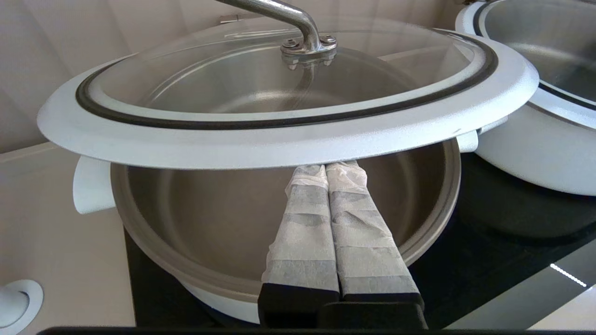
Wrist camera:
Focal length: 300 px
Operator: Find any open pot. Give the pixel, then the depth in cm.
Robot: (209,223), 32.5 centimetres
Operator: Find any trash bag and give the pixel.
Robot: This photo doesn't show any trash bag.
Operator: Between the surface at (73,274) and the surface at (477,322), what's the distance?
Robot: The vector from the surface at (73,274) to the surface at (477,322) has a length of 42.1 centimetres.
